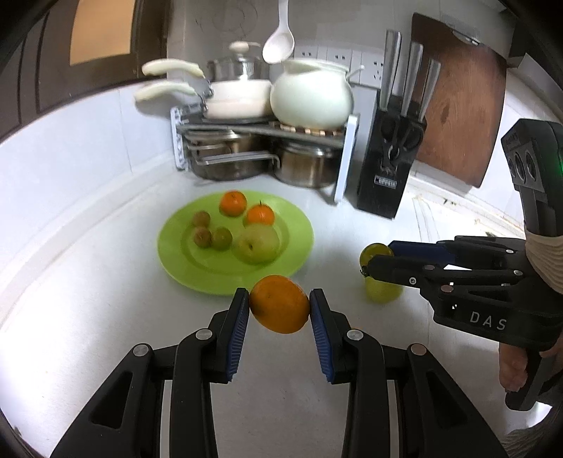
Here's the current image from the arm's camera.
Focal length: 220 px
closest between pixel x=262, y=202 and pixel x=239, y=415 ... pixel x=239, y=415
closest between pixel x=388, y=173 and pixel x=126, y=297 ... pixel x=126, y=297
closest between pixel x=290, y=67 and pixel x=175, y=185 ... pixel x=290, y=67
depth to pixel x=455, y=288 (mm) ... 77
